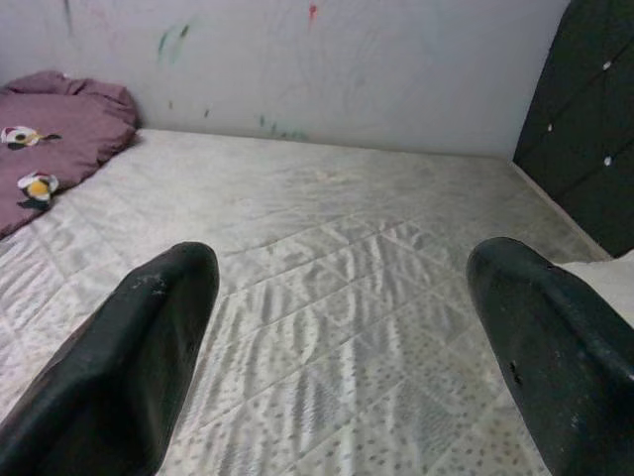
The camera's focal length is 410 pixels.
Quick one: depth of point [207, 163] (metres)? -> Looks like 1.130 m.
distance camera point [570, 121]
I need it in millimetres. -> Depth: 1034 mm.
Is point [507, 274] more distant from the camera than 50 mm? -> yes
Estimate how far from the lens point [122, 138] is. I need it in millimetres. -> Depth: 1151 mm.
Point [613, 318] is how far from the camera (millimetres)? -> Somewhere near 65 mm.
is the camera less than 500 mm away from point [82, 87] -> no
